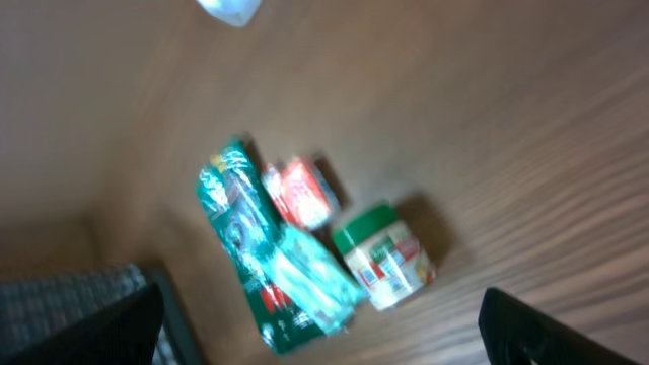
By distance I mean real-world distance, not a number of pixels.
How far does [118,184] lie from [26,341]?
383 millimetres

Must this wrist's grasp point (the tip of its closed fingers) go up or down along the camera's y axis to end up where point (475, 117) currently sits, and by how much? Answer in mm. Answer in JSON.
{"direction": "up", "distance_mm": 91}

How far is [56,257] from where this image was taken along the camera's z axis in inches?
32.83

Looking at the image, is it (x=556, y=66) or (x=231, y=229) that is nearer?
(x=556, y=66)

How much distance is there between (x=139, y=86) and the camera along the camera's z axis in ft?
2.165

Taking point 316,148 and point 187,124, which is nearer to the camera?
point 316,148

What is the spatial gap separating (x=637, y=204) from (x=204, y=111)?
53.1 centimetres

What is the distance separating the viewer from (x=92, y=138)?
0.713 metres

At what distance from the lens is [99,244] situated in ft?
2.861

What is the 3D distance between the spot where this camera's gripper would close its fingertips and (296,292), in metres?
0.291

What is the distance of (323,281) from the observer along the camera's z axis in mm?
367

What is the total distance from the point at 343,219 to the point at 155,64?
494 mm

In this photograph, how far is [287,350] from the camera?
0.440m

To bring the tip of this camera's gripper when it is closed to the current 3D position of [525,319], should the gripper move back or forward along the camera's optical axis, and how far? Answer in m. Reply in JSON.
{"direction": "back", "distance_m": 0.021}

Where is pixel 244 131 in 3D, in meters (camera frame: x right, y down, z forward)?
(-0.111, -0.073, 0.478)

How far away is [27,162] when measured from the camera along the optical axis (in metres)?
0.679

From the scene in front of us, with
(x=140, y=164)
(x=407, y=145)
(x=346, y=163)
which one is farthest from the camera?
(x=140, y=164)

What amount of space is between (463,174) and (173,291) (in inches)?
23.05

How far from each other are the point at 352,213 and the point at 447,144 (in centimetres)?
12.9

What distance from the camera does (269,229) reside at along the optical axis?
1.435 feet

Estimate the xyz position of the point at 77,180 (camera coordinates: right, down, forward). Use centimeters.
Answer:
(-59.4, -0.1, 79.5)

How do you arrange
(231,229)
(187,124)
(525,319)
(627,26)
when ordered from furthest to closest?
(187,124) > (231,229) > (627,26) > (525,319)

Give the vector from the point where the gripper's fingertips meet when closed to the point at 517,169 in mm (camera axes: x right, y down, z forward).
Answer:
(163, -45, 177)

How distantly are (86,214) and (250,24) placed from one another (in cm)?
77.6

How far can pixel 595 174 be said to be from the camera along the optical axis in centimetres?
24.1

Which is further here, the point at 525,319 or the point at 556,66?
the point at 556,66

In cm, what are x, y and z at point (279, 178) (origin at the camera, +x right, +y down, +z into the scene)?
(-5.3, -0.3, 42.1)
